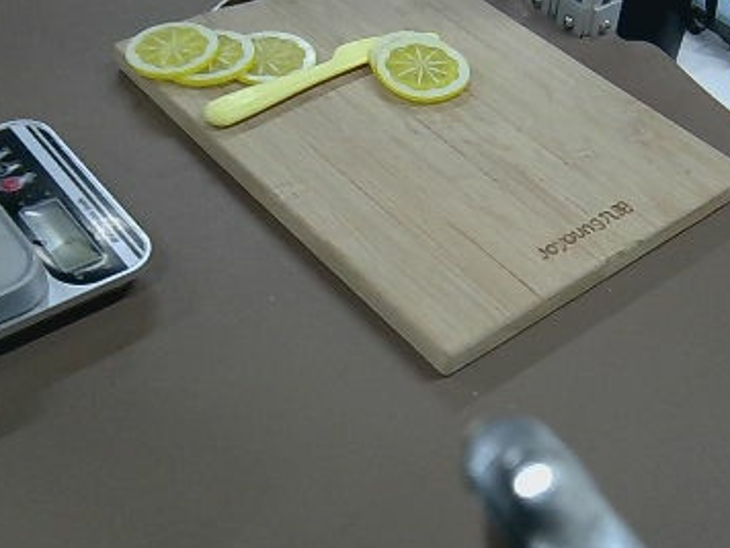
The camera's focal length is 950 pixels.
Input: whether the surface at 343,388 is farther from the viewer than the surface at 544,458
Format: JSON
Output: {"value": true}
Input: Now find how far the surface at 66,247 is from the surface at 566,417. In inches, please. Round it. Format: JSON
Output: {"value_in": 10}
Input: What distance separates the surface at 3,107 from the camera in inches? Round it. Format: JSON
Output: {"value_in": 24}
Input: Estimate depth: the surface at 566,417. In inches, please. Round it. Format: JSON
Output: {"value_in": 17}
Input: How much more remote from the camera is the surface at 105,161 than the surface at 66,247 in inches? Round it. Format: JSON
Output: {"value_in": 3}
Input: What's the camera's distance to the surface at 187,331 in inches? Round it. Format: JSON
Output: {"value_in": 19}
